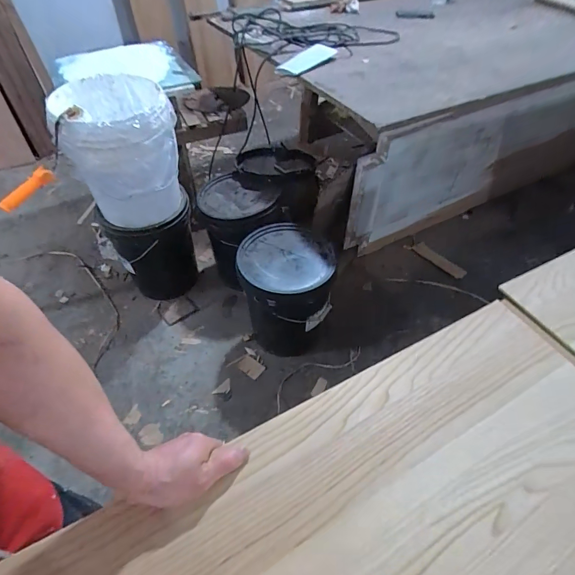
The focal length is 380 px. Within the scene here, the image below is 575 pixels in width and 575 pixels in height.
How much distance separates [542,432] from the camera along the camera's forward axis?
0.493 meters

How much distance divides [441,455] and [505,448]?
85mm

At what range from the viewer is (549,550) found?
1.339ft

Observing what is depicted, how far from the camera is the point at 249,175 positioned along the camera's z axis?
1414 millimetres

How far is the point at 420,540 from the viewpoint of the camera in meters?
0.416

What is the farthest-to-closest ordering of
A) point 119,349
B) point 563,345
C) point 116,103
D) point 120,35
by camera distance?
point 120,35, point 119,349, point 116,103, point 563,345

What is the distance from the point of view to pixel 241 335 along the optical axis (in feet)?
4.841

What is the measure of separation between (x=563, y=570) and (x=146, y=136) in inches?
47.59

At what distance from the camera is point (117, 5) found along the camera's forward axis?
204.5cm

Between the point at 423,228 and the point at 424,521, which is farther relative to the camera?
the point at 423,228

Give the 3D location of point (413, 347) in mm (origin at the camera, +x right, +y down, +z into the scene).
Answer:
(194, 92, 577)

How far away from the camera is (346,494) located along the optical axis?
0.447 meters

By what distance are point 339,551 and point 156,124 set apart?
109.0 centimetres

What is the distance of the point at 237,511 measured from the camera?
1.423 feet

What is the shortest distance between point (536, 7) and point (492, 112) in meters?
0.744

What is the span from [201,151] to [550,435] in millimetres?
2151

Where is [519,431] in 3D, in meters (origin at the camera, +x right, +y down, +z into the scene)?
(0.306, 0.189, 0.495)

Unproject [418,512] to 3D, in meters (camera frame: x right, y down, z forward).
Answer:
(0.152, 0.261, 0.434)

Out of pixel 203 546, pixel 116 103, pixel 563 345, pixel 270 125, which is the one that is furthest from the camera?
pixel 270 125

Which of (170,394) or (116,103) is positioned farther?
(170,394)

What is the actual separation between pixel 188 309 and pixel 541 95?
1.706 meters

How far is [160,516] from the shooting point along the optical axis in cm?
43.3

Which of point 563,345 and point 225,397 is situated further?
point 225,397
